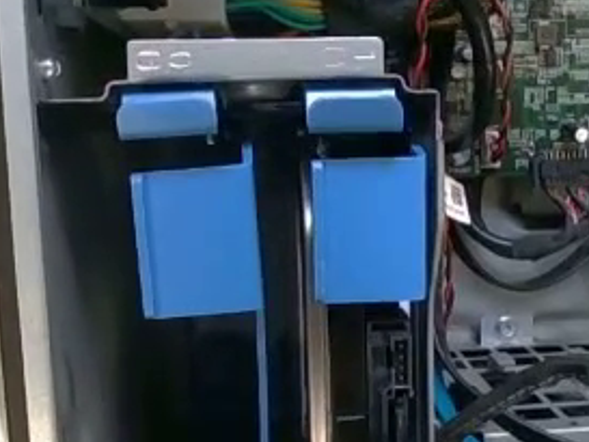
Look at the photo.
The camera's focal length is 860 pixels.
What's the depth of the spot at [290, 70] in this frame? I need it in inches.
5.9
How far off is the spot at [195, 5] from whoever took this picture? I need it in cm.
19.6
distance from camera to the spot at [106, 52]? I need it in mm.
177
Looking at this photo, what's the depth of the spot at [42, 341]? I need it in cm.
14.0
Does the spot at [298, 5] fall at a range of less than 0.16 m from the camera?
no
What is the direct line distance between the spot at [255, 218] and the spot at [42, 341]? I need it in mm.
41
